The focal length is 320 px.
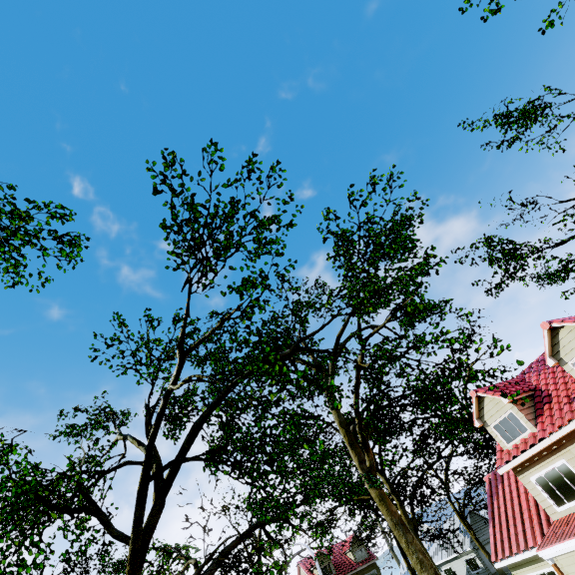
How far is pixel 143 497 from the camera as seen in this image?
6786mm

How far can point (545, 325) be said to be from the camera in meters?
13.6

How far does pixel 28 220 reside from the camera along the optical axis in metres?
13.3

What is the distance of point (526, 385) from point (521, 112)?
21.2 m

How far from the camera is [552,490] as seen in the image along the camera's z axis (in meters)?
13.9

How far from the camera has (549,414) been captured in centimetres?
1406

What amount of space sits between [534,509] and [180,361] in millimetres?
19353

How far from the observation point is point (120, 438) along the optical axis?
10090 millimetres

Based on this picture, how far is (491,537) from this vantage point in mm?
17556

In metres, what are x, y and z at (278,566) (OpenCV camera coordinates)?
(-0.18, 4.74, 5.33)

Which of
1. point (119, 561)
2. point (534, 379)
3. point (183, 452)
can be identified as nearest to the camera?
point (183, 452)

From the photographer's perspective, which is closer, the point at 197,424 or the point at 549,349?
the point at 197,424

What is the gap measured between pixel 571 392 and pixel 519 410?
2.18 meters

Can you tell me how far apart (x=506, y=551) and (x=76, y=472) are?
66.7 ft

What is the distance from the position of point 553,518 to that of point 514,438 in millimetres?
3209

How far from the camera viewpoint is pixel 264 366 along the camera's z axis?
6.13 metres

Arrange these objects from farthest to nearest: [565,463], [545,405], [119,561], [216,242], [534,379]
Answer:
1. [119,561]
2. [534,379]
3. [545,405]
4. [565,463]
5. [216,242]

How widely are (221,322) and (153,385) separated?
15.6ft

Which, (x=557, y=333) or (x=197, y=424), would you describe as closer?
(x=197, y=424)

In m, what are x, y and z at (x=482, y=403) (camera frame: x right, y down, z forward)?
(9.85, 5.90, 16.44)

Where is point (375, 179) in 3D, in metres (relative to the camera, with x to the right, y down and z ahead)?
(5.05, -6.27, 18.81)

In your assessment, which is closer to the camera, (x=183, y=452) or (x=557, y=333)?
(x=183, y=452)

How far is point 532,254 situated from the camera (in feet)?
76.2
